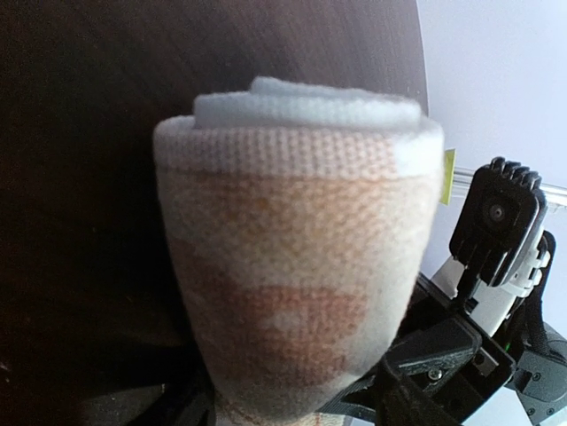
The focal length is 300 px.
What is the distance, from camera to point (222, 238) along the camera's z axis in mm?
52

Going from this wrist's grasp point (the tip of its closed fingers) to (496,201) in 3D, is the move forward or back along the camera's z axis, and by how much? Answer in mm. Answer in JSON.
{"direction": "forward", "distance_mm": 22}

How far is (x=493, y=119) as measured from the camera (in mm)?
460

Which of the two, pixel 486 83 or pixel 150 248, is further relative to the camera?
pixel 486 83

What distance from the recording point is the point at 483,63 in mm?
371

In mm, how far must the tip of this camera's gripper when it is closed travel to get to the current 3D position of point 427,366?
54

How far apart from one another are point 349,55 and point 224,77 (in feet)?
0.318

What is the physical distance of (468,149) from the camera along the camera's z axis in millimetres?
564

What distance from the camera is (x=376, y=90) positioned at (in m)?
0.186

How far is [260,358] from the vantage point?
0.064m

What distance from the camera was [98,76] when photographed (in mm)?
46

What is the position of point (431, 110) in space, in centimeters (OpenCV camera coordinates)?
(27.9, -22.1, 51.7)

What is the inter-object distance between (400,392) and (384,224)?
5.1cm

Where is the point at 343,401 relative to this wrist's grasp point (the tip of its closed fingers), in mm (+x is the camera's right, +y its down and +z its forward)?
(19, 15, 5)

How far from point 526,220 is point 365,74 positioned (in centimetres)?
12.4

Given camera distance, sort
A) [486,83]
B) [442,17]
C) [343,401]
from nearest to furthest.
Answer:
[343,401] < [442,17] < [486,83]

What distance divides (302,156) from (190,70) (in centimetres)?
4.3

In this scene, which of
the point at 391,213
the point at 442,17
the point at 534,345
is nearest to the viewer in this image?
the point at 391,213

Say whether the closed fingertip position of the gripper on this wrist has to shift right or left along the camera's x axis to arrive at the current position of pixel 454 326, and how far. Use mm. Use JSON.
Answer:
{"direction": "right", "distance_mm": 75}

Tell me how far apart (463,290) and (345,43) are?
0.147 metres

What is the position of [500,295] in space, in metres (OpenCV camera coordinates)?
(0.116, 0.041, 0.133)

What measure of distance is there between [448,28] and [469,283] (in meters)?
0.416

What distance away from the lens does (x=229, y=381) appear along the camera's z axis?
73 mm

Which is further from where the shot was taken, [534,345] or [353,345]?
[534,345]

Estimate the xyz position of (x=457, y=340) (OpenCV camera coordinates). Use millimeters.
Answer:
(73, 52, 110)

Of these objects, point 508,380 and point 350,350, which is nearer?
point 350,350

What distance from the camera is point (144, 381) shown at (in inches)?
2.66
